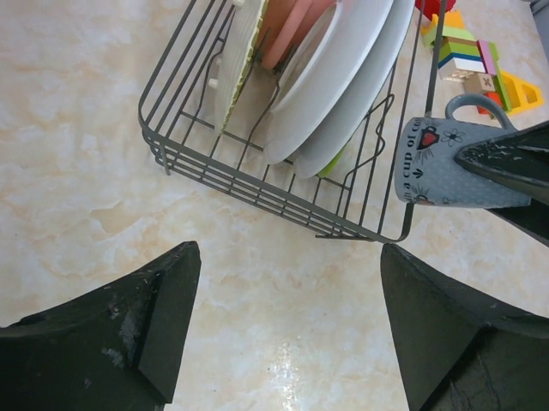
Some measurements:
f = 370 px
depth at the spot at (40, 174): 0.341 metres
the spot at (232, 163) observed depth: 0.411 metres
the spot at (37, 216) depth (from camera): 0.331 metres
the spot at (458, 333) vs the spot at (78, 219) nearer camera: the spot at (458, 333)
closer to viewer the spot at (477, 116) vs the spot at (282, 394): the spot at (282, 394)
